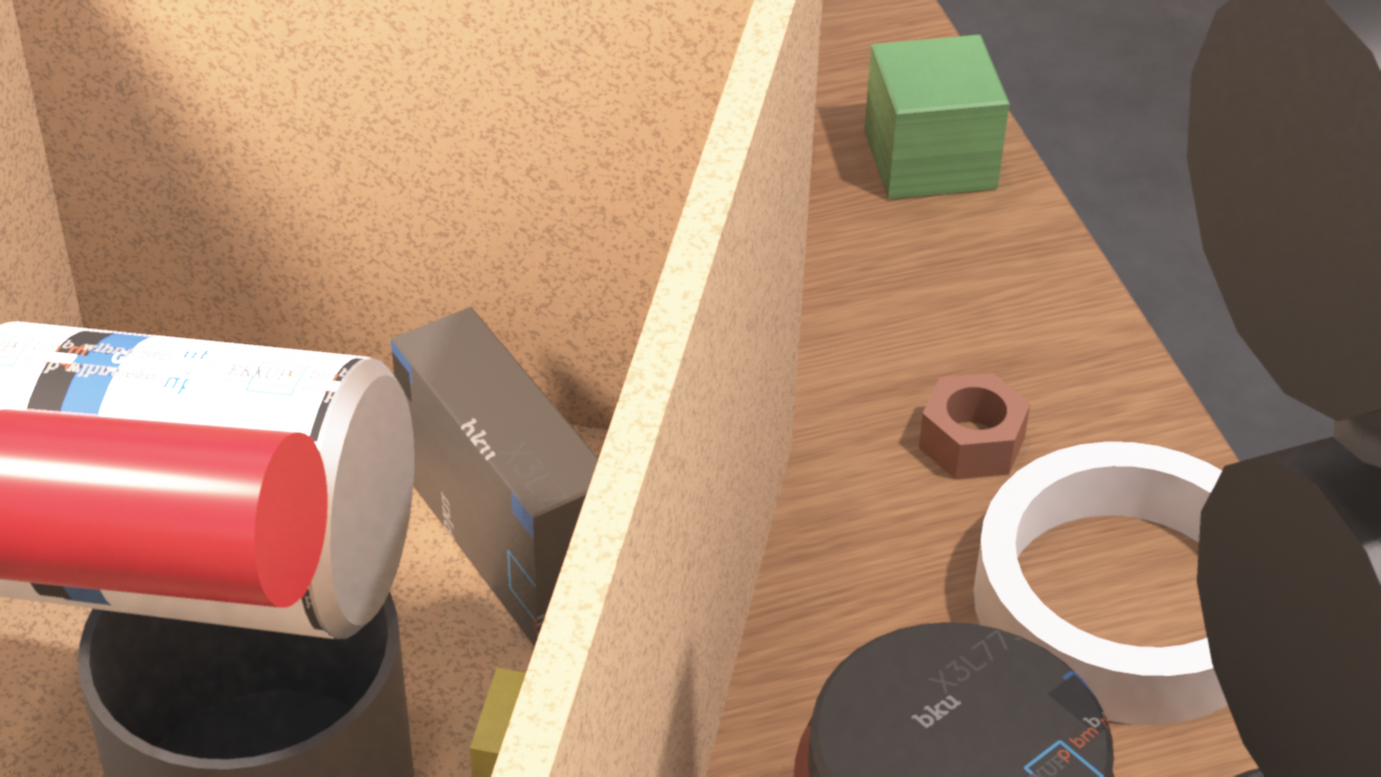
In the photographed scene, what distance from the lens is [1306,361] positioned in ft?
1.67

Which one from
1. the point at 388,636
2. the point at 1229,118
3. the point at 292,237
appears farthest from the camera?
the point at 292,237

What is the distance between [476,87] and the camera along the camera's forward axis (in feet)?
2.40

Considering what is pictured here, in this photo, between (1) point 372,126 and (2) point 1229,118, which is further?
(1) point 372,126

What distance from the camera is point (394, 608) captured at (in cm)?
66.7

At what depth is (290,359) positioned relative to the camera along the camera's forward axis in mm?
628

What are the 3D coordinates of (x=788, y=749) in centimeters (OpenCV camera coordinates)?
(3.0, 10.9, 73.4)

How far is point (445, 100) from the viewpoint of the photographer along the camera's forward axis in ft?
2.42

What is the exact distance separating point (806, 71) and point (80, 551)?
24.6 cm

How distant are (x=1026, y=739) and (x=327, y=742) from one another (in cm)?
18.1

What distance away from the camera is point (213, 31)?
0.74 meters

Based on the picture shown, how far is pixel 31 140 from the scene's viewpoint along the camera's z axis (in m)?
0.78

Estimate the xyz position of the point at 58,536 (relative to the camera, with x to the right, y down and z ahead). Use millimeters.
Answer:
(-148, 35, 569)

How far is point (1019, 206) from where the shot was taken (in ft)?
3.01

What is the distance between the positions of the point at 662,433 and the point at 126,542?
13.3 cm

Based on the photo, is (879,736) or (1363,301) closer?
(1363,301)

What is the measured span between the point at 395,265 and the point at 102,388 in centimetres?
18.4
